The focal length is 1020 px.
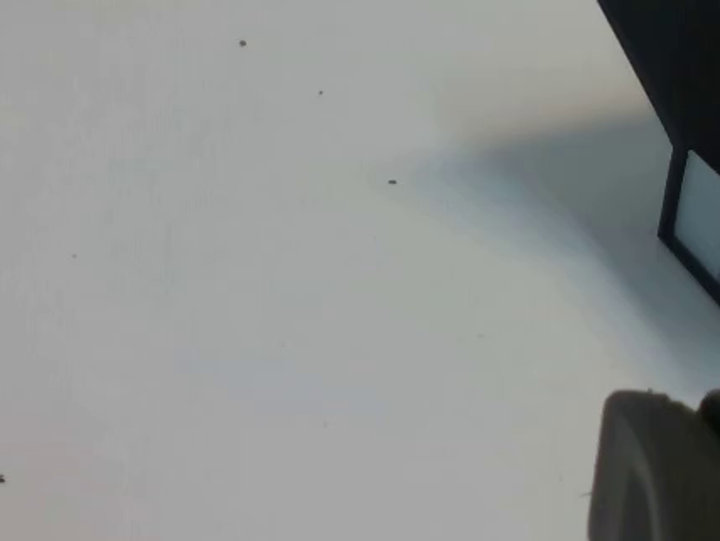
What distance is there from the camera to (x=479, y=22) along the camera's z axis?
42.4 centimetres

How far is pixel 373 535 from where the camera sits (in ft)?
0.812

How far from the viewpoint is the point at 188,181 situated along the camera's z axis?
353mm

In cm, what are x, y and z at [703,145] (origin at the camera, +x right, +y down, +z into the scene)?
(9.5, -3.5, 29.4)

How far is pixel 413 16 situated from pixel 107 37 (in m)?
0.130

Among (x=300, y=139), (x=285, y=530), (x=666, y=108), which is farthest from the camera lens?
(x=300, y=139)

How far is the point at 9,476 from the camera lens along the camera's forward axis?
0.263 meters

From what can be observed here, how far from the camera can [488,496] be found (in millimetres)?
255

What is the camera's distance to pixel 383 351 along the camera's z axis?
0.291 meters

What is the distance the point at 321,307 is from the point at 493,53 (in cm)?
15.3

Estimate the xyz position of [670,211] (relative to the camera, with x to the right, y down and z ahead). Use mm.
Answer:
(92, -18, 313)

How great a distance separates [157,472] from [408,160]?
5.82 inches

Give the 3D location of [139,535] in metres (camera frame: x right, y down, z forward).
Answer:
(-0.054, 0.065, 0.249)

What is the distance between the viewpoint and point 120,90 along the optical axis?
15.67 inches

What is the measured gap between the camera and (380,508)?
9.96 inches

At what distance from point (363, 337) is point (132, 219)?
9.6cm

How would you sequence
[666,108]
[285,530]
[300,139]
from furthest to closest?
[300,139] → [666,108] → [285,530]

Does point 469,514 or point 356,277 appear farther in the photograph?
point 356,277

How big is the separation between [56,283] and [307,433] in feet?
0.332

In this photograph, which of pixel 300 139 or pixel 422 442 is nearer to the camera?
pixel 422 442

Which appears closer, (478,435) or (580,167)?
(478,435)

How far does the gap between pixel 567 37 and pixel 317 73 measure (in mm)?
100

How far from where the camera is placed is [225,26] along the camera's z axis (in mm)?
431
